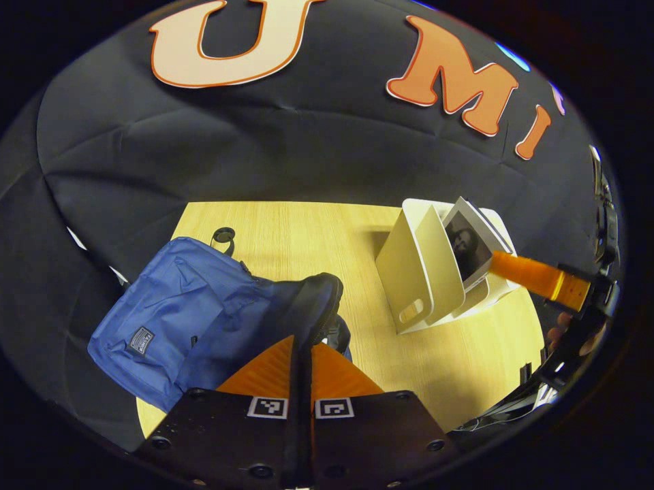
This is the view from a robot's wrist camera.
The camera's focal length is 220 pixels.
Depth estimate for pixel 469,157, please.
About 49.4 cm from the camera.
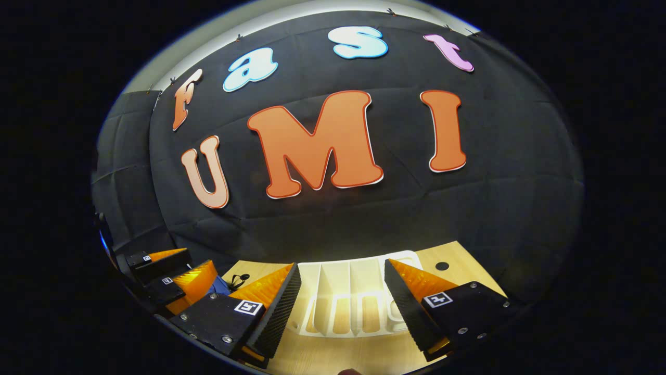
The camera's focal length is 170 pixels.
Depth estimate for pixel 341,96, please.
About 34.6 cm from the camera.
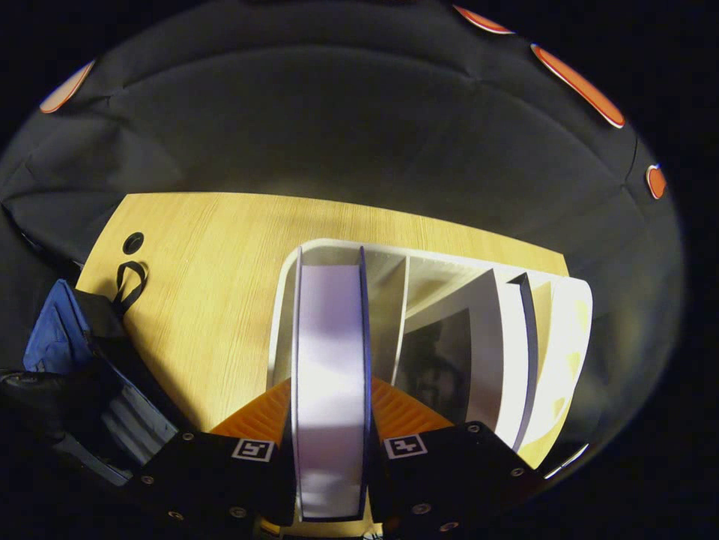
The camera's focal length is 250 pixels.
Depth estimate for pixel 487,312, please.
About 12.2 cm from the camera.
